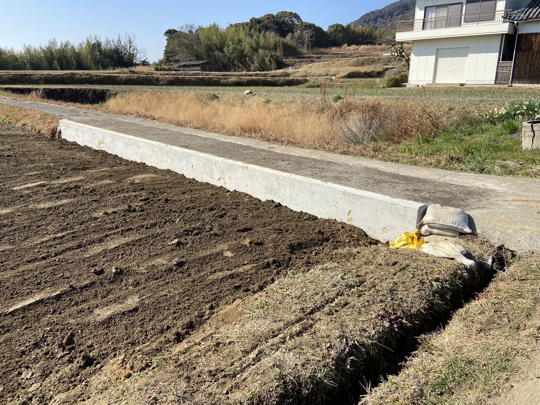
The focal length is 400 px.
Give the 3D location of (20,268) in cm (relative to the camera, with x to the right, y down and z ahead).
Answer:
(-231, 61, 369)

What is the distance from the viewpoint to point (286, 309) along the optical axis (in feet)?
9.17

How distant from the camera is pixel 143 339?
2.73 m

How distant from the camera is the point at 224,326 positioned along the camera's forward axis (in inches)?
109

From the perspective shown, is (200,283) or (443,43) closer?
(200,283)

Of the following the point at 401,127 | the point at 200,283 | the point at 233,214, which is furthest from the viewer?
the point at 401,127

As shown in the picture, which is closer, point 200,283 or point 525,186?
point 200,283

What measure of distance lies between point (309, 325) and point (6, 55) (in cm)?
4859

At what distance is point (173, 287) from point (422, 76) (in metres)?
26.8

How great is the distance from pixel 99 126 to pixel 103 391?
8139mm

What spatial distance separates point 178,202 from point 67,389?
10.1ft

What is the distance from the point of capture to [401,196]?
4.50 metres

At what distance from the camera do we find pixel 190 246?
13.3 ft

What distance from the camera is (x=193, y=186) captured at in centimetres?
586

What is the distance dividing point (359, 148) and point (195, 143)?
3157mm

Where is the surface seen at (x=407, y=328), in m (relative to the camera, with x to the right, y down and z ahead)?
(0.95, 0.87, 2.75)

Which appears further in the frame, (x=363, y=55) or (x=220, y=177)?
(x=363, y=55)

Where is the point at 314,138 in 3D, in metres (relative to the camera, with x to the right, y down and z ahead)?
(0.98, -1.40, 8.74)

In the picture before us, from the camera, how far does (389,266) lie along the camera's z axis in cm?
330

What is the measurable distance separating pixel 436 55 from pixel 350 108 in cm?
1910

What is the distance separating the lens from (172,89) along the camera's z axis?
26672 millimetres

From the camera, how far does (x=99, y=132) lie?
842 centimetres

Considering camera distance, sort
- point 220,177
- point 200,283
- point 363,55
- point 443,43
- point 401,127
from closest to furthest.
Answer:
point 200,283
point 220,177
point 401,127
point 443,43
point 363,55
